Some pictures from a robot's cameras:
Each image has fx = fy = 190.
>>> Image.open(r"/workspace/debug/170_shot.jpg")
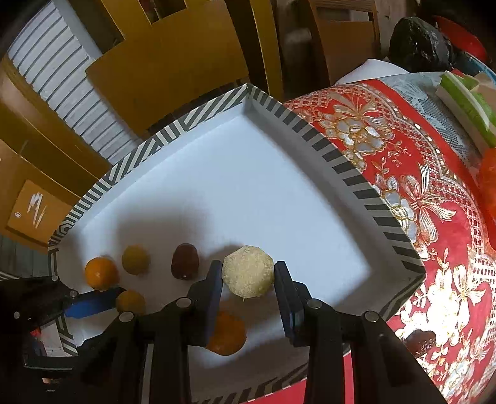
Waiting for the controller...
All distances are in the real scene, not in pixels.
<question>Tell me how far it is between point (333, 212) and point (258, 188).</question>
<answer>64 mm</answer>
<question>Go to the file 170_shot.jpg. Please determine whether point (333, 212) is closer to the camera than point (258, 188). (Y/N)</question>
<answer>Y</answer>
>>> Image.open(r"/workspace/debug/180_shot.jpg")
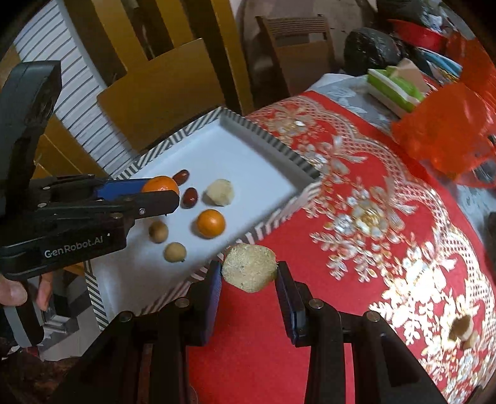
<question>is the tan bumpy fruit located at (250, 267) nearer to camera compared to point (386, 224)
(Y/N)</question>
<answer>Y</answer>
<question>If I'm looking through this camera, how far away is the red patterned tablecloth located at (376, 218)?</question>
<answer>201 mm</answer>
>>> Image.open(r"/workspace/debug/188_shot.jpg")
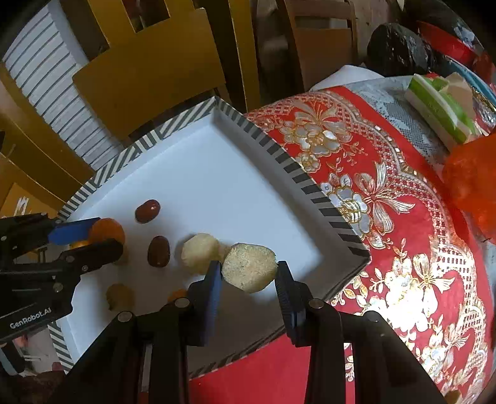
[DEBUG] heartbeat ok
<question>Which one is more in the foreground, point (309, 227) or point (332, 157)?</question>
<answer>point (309, 227)</answer>
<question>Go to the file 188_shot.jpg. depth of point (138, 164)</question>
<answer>206 mm</answer>
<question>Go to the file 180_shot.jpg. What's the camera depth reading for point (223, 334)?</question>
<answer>167 mm</answer>
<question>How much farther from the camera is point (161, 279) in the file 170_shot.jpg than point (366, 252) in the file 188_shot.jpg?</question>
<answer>32 mm</answer>
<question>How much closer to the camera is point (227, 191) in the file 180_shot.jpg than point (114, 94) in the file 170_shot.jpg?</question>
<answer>122 mm</answer>
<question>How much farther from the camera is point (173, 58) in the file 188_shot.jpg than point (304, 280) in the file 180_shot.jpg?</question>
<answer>204 mm</answer>
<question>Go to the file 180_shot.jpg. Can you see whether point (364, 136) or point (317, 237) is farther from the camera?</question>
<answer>point (364, 136)</answer>
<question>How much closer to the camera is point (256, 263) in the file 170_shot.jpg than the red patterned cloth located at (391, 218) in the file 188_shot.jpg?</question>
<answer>43 mm</answer>
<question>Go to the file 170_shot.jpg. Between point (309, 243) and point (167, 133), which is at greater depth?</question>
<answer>point (167, 133)</answer>
